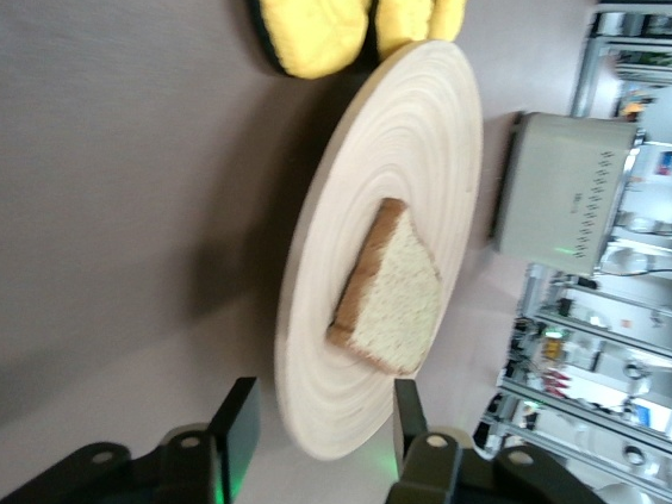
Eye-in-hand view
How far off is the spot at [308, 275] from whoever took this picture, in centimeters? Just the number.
22.6
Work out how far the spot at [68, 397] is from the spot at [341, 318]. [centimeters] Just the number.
17.7
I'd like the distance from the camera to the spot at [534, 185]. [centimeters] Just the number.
72.0
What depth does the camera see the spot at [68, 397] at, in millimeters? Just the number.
181
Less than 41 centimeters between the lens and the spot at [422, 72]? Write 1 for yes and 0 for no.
1
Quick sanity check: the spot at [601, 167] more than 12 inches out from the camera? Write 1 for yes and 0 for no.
1
